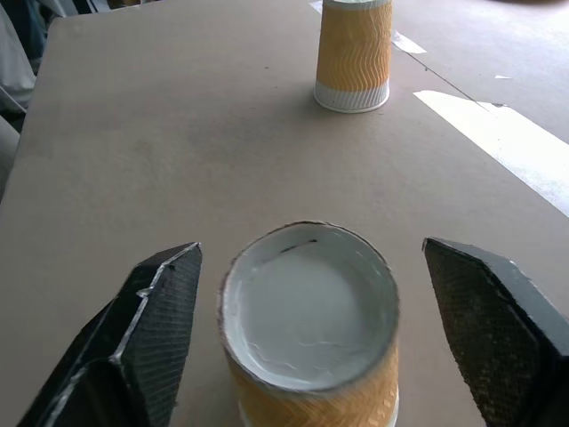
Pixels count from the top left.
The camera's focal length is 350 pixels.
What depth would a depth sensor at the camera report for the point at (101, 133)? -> 30.7 cm
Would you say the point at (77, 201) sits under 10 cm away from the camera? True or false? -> false
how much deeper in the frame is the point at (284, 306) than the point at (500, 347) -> 3.6 cm
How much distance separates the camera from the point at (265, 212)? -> 23.2 cm
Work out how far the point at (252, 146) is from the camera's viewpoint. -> 27.8 cm
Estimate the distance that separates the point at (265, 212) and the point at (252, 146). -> 7.2 cm
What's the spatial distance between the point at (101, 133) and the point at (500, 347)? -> 33.0 cm
